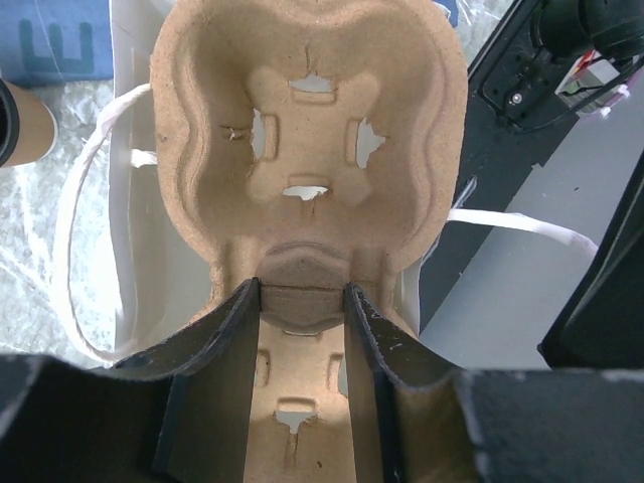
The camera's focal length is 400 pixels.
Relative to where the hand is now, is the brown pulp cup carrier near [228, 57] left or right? Left
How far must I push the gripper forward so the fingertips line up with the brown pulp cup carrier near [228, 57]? 61 mm
